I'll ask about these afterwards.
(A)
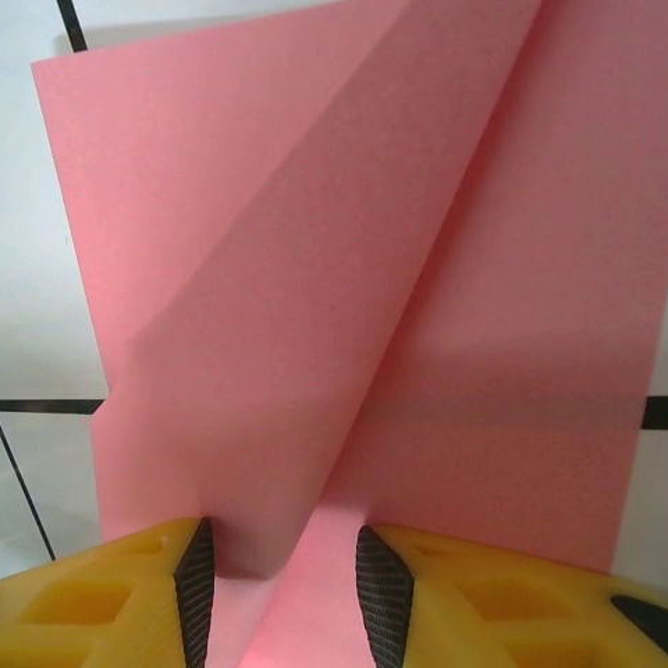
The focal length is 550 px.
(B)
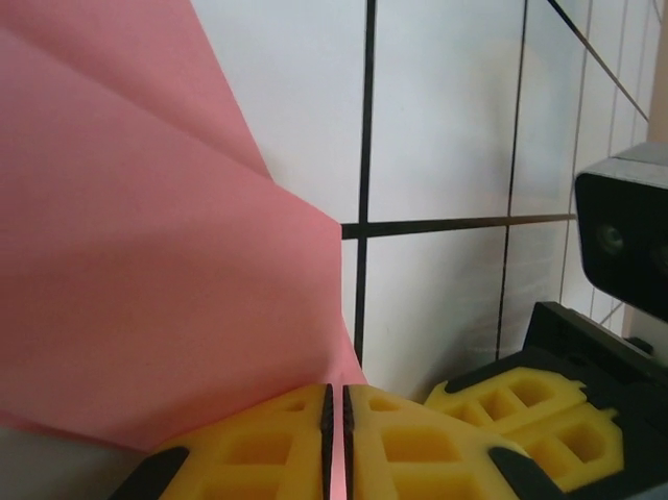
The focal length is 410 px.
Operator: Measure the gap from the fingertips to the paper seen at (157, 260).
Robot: 0.054 m.
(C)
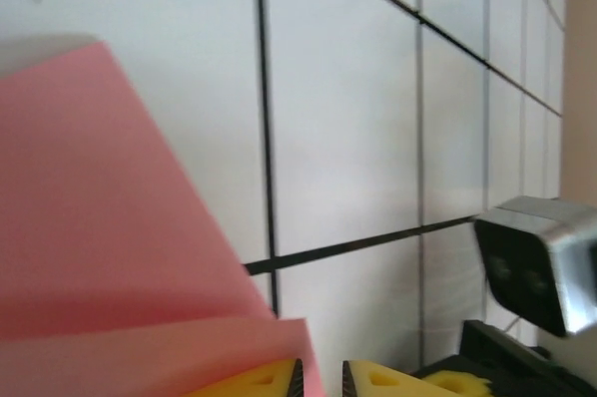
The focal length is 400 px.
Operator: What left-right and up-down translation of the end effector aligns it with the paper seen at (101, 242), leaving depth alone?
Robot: Left by 0.046 m / up by 0.035 m.
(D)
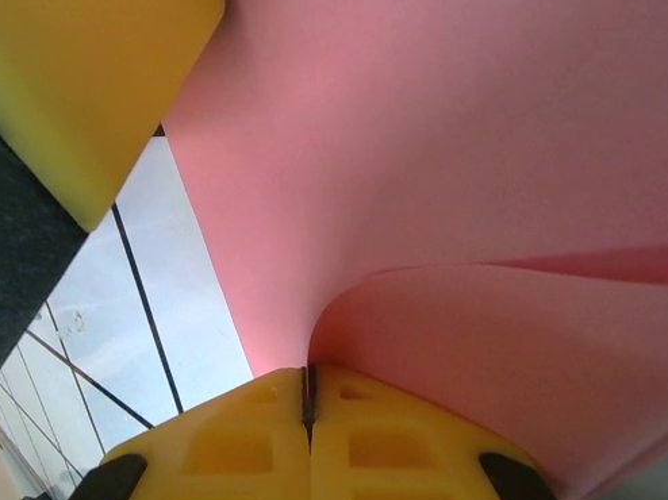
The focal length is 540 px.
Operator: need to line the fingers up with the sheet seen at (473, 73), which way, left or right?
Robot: Right.
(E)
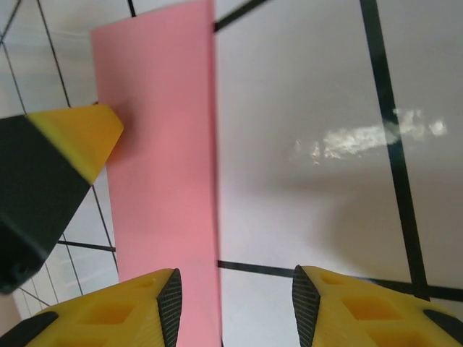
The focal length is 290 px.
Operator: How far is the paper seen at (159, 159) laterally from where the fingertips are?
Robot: Left by 0.040 m.
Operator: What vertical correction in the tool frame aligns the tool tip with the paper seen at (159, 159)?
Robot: Up by 0.013 m.
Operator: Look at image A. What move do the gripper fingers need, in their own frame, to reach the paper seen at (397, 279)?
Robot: Right by 0.011 m / up by 0.050 m / back by 0.007 m.
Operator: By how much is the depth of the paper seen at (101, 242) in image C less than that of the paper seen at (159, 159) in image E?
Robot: 0.070 m.
